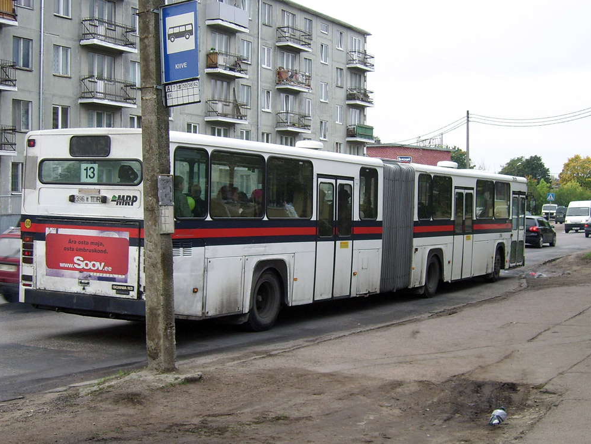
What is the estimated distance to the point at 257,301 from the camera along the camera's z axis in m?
11.6

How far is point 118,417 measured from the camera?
625 centimetres

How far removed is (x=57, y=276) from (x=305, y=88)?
42892 mm

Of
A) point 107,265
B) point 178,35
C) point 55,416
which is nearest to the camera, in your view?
point 55,416

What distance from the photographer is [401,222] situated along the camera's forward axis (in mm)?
15419

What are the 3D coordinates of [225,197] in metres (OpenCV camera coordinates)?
(-1.03, -0.36, 10.62)

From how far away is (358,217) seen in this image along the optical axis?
1389cm

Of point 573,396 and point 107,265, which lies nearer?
point 573,396

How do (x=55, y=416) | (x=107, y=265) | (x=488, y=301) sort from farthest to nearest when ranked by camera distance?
(x=488, y=301) → (x=107, y=265) → (x=55, y=416)

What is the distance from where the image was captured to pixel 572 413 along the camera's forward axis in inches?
255

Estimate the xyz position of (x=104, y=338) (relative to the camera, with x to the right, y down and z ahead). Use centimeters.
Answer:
(-287, 176, 1085)

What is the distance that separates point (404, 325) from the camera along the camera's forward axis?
470 inches

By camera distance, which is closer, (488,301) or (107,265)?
(107,265)

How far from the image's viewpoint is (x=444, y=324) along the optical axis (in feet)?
40.0

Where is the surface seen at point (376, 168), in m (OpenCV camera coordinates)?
(1.64, -1.08, 14.52)

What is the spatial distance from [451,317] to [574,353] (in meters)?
3.85

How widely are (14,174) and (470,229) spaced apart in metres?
24.8

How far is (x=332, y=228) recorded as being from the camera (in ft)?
43.1

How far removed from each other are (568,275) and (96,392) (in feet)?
59.7

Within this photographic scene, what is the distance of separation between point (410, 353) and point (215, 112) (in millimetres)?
36501

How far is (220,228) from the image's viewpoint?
34.3 feet

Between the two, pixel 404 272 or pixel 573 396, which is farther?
pixel 404 272

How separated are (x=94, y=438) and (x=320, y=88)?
51.7 metres
